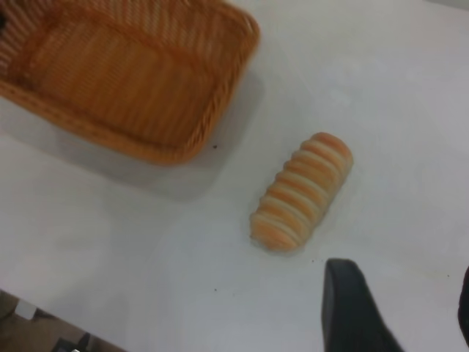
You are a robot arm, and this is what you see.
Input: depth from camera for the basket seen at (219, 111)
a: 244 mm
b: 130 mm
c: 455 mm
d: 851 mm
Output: c
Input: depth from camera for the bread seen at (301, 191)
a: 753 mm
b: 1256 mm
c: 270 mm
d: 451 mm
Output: d
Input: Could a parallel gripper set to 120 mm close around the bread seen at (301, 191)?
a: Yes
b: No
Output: a
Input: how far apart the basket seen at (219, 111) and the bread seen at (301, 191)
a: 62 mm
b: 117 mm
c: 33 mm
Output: b
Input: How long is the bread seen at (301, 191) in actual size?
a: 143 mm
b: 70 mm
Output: a
